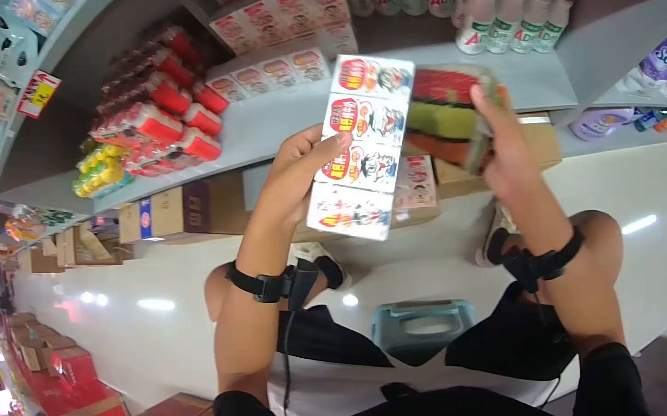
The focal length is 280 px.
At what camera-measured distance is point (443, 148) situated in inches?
12.96

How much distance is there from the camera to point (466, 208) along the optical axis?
0.812 metres

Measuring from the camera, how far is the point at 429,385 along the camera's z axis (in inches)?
13.81

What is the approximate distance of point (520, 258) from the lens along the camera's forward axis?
0.295m

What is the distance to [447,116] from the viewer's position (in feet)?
0.976

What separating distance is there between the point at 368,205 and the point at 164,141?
347 mm

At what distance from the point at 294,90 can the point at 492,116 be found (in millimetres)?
340

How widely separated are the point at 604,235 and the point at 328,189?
390 millimetres

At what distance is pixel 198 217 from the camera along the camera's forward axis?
684mm

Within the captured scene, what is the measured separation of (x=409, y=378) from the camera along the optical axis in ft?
1.273

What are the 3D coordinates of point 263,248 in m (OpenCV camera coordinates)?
(-0.081, 0.046, 0.313)

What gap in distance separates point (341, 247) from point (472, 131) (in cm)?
68.4

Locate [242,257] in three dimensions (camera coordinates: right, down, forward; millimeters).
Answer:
(-111, 59, 323)

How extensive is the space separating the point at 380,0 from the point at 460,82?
0.892ft

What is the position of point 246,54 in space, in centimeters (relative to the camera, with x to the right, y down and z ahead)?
(-14.9, -24.9, 39.4)

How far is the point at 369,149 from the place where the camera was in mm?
290

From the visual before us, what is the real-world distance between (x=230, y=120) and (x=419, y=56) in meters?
0.358

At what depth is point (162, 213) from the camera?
0.646 m
